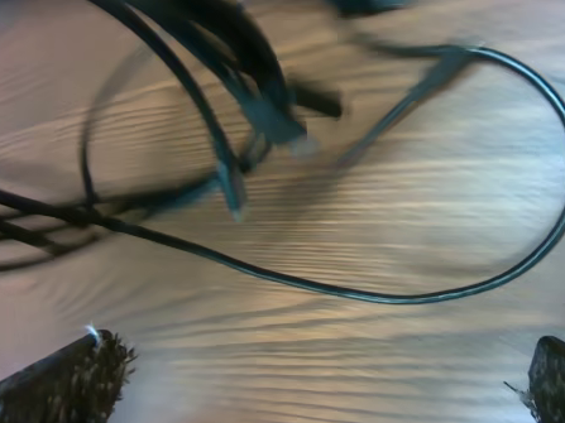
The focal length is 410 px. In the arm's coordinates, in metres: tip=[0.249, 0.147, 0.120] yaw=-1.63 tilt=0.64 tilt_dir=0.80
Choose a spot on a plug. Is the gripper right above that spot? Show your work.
Plug: at (358, 4)
Spot straight below the gripper: (461, 267)
Gap right in the picture ≈ -0.060 m
Gap up in the picture ≈ 0.147 m
Picture right, in the arm's axes = (cos(yaw), sin(yaw)) = (cos(-1.63), sin(-1.63)) = (-0.059, -0.998)
Picture up, in the arm's axes = (-sin(yaw), cos(yaw)) = (0.998, -0.059)
Move = gap right × picture right + gap up × picture up = -0.060 × (-0.059, -0.998) + 0.147 × (0.998, -0.059) = (0.150, 0.051) m
Target = tip + move = (0.249, 0.147) + (0.150, 0.051) = (0.399, 0.198) m
Distance to move = √(0.150² + 0.051²) = 0.158 m
Lined up (within 0.02 m)? 0.158 ≥ 0.02, so no
